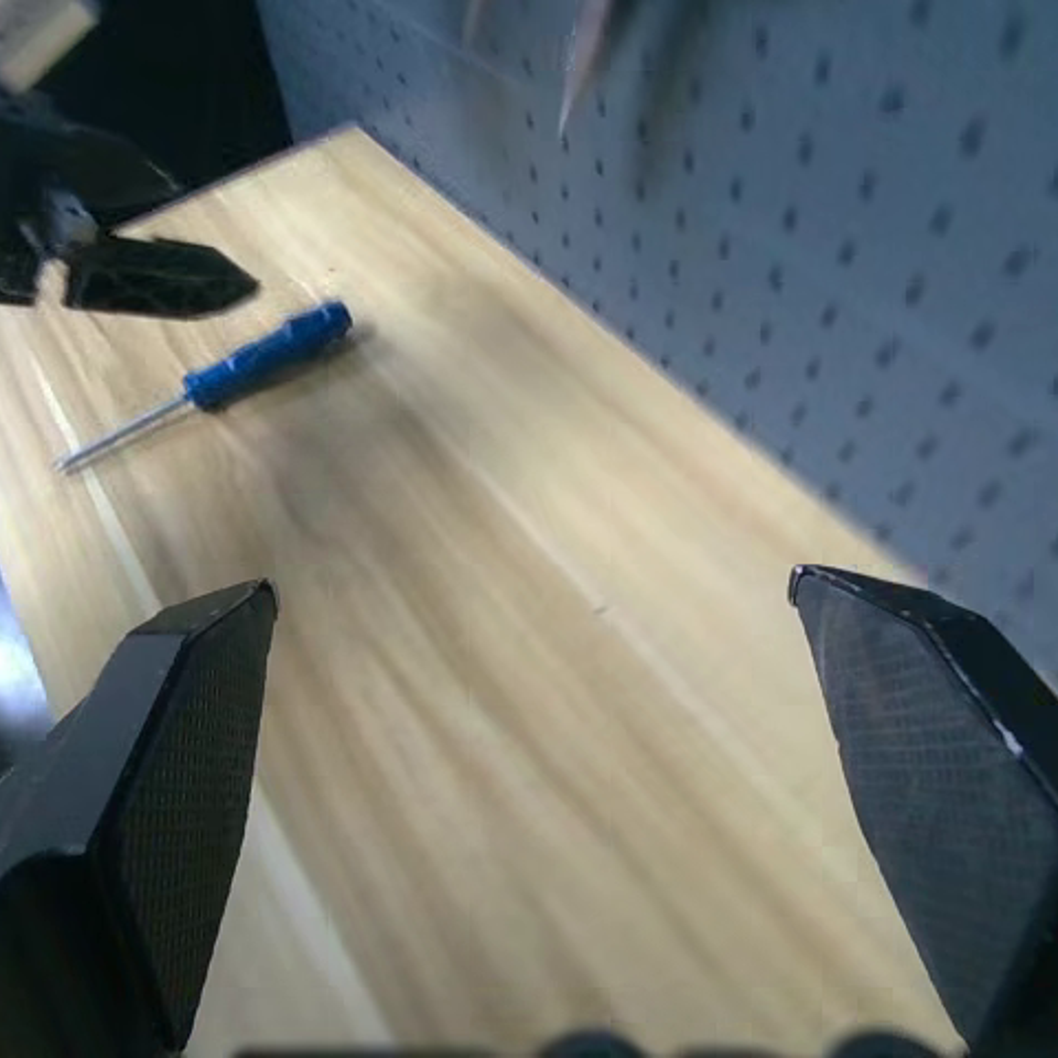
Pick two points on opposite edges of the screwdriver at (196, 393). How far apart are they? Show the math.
Actual size ~ 15.4 cm
Edges: (56, 467), (349, 313)
Size in the image = sqrt((349 - 56)**2 + (467 - 313)**2) = 331 px
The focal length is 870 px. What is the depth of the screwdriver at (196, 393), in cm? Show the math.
Depth = focal length * actual size / size in the image = 870 * 15.4 / 331 = 40.5 cm
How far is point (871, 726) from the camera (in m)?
0.088
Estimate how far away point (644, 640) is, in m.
0.314
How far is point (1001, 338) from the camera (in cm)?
23.5
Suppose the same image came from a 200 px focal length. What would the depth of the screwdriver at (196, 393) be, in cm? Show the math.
Depth = focal length * actual size / size in the image = 200 * 15.4 / 331 = 9.3 cm
